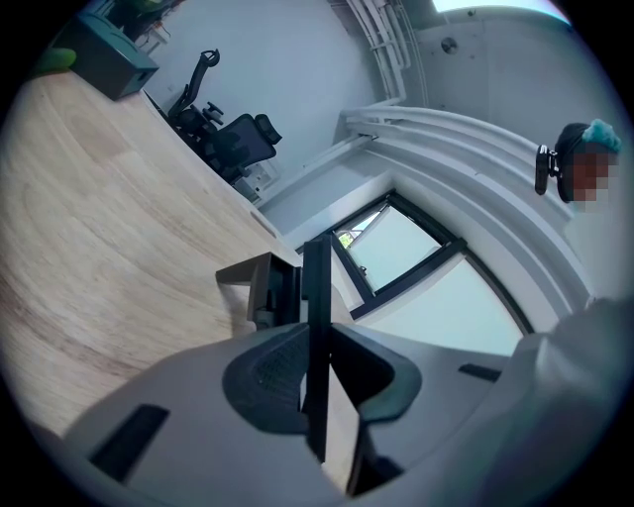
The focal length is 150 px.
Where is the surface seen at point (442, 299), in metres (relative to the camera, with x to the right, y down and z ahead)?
(0.890, 0.344, 0.857)

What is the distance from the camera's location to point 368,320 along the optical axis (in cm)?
102.8

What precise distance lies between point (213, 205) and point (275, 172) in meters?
1.920

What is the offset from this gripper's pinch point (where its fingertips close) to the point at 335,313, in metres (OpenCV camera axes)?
(0.064, 0.194, 0.457)

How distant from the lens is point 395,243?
1372mm

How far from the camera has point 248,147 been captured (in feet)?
3.598

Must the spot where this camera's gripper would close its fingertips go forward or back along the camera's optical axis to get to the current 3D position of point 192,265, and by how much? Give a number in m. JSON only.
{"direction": "forward", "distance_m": 0.034}

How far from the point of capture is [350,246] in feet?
5.702

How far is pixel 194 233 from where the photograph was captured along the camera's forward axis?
0.556 ft

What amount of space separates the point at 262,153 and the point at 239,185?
2.893ft

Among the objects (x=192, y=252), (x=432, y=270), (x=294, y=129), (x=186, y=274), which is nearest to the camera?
(x=186, y=274)

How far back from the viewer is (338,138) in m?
1.848

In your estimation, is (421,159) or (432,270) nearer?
(432,270)

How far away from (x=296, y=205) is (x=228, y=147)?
0.914 m

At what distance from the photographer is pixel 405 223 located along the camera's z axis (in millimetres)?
1374

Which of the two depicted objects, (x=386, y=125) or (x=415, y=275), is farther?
(x=386, y=125)

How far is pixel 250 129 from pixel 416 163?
1599mm

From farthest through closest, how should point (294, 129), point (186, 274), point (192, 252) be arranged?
1. point (294, 129)
2. point (192, 252)
3. point (186, 274)

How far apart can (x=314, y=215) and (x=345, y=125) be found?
1.542 metres

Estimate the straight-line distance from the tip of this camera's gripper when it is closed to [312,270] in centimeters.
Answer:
4.0

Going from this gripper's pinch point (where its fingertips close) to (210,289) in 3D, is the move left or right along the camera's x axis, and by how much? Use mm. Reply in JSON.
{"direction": "left", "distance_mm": 133}

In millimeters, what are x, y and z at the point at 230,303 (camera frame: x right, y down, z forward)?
(-109, 66, 168)

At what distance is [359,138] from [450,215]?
1.368m

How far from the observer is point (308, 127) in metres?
1.638

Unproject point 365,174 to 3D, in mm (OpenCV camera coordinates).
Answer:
(499, -804, 1427)

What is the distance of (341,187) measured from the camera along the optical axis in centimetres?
147.5

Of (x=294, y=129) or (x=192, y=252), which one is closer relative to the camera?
(x=192, y=252)
